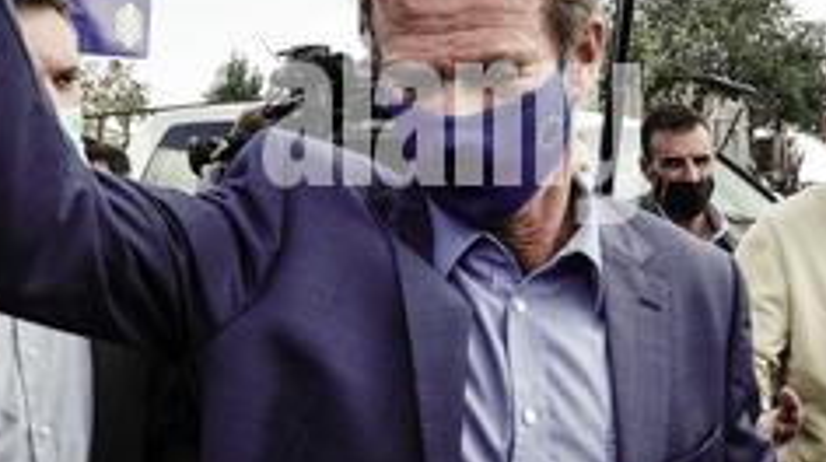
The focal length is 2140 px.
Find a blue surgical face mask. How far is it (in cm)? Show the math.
Location: (488, 152)
Edges: (414, 173), (568, 131)
Size in the image = √((568 - 414)² + (173 - 131)²) = 160 px
Physical size ≈ 14.0 cm
Distance from the camera = focal length · physical size / size in the image = 2140 · 14.0 / 160 = 187.2 cm
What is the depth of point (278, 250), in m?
1.786
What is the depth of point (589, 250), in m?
1.911
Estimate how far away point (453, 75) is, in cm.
187.0
